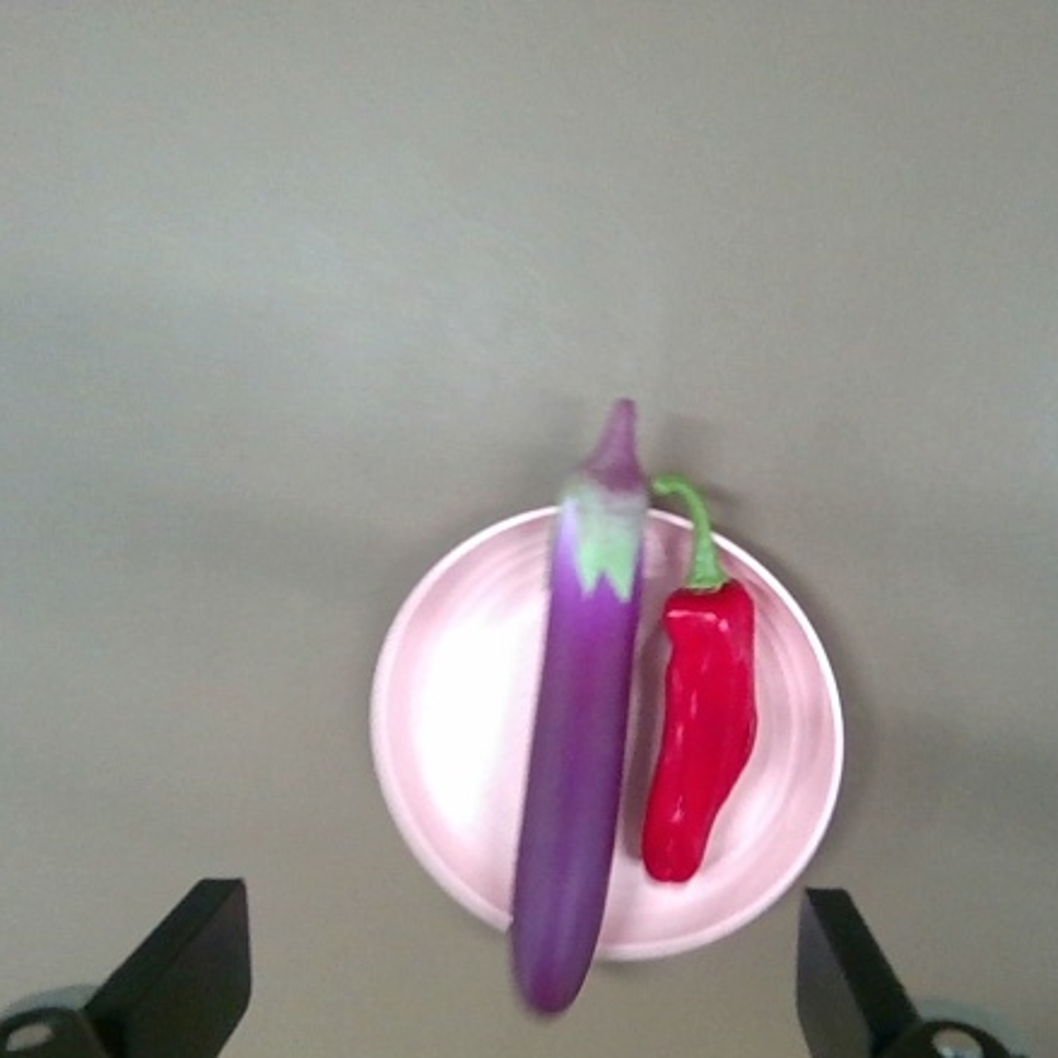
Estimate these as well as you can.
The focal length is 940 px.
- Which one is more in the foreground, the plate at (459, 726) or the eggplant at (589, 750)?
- The eggplant
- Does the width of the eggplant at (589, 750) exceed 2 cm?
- Yes
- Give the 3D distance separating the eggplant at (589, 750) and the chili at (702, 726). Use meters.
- Around 0.046 m
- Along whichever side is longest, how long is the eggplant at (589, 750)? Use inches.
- Around 9.8 in
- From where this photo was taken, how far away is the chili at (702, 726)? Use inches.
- Around 14.5 in
